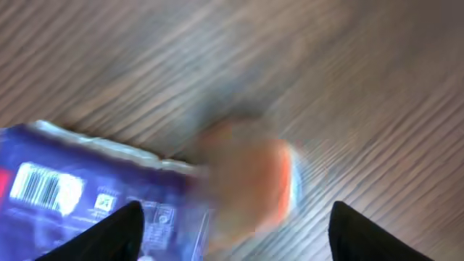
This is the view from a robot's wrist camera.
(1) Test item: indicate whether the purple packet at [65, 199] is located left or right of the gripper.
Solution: Left, judging by the image.
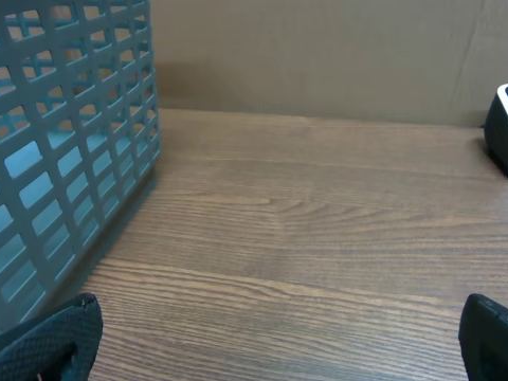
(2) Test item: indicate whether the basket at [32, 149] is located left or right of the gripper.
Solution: Left, judging by the image.
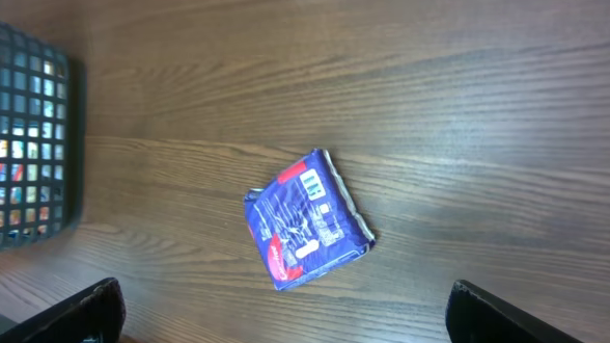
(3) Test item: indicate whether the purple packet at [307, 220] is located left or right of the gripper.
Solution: Right, judging by the image.
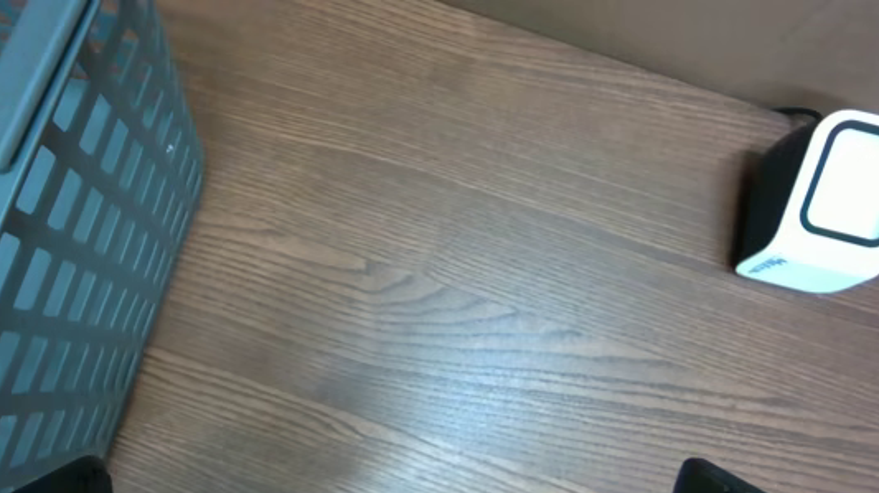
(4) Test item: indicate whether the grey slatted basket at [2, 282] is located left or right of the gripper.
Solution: Left, judging by the image.
